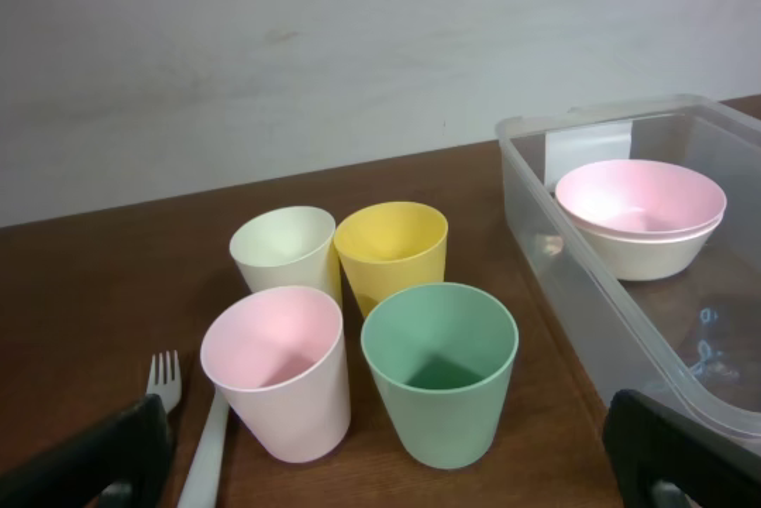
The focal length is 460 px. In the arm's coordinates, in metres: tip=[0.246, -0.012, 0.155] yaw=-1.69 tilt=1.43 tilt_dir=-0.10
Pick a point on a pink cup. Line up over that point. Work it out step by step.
Pink cup: at (274, 364)
Spot straight below the gripper: below the image
Offset right in the image ≈ -0.090 m
Offset up in the image ≈ 0.138 m
Image right, in the arm's axes = (cos(yaw), sin(yaw)) = (cos(-1.69), sin(-1.69)) = (-0.119, -0.993)
Image up, in the arm's axes = (-sin(yaw), cos(yaw)) = (0.993, -0.119)
Move = offset right * image right + offset up * image up = -0.090 * (-0.119, -0.993) + 0.138 * (0.993, -0.119) = (0.148, 0.073) m
New position = tip + move = (0.246, -0.012) + (0.148, 0.073) = (0.394, 0.061) m
Length of the move = sqrt(0.148^2 + 0.073^2) = 0.165 m
Lined up to begin with (within 0.02 m)? 0.165 >= 0.02, so no
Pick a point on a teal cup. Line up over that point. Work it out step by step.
Teal cup: at (440, 329)
Spot straight below the gripper: below the image
Offset right in the image ≈ 0.015 m
Offset up in the image ≈ 0.138 m
Image right, in the arm's axes = (cos(yaw), sin(yaw)) = (cos(-1.69), sin(-1.69)) = (-0.119, -0.993)
Image up, in the arm's axes = (-sin(yaw), cos(yaw)) = (0.993, -0.119)
Move = offset right * image right + offset up * image up = 0.015 * (-0.119, -0.993) + 0.138 * (0.993, -0.119) = (0.135, -0.031) m
New position = tip + move = (0.246, -0.012) + (0.135, -0.031) = (0.381, -0.043) m
Length of the move = sqrt(0.135^2 + (-0.031)^2) = 0.139 m
Lined up to begin with (within 0.02 m)? 0.139 >= 0.02, so no
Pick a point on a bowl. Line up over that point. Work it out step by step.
Bowl: at (640, 199)
Spot straight below the gripper: below the image
Offset right in the image ≈ 0.200 m
Offset up in the image ≈ 0.296 m
Image right, in the arm's axes = (cos(yaw), sin(yaw)) = (cos(-1.69), sin(-1.69)) = (-0.119, -0.993)
Image up, in the arm's axes = (-sin(yaw), cos(yaw)) = (0.993, -0.119)
Move = offset right * image right + offset up * image up = 0.200 * (-0.119, -0.993) + 0.296 * (0.993, -0.119) = (0.270, -0.234) m
New position = tip + move = (0.246, -0.012) + (0.270, -0.234) = (0.516, -0.246) m
Length of the move = sqrt(0.270^2 + (-0.234)^2) = 0.357 m
Lined up to begin with (within 0.02 m)? 0.357 >= 0.02, so no
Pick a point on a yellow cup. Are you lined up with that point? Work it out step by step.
Yellow cup: at (393, 233)
Spot straight below the gripper: below the image
Offset right in the image ≈ -0.012 m
Offset up in the image ≈ 0.235 m
Image right, in the arm's axes = (cos(yaw), sin(yaw)) = (cos(-1.69), sin(-1.69)) = (-0.119, -0.993)
Image up, in the arm's axes = (-sin(yaw), cos(yaw)) = (0.993, -0.119)
Move = offset right * image right + offset up * image up = -0.012 * (-0.119, -0.993) + 0.235 * (0.993, -0.119) = (0.235, -0.016) m
New position = tip + move = (0.246, -0.012) + (0.235, -0.016) = (0.481, -0.028) m
Length of the move = sqrt(0.235^2 + (-0.016)^2) = 0.236 m
Lined up (within 0.02 m)? 0.236 >= 0.02, so no
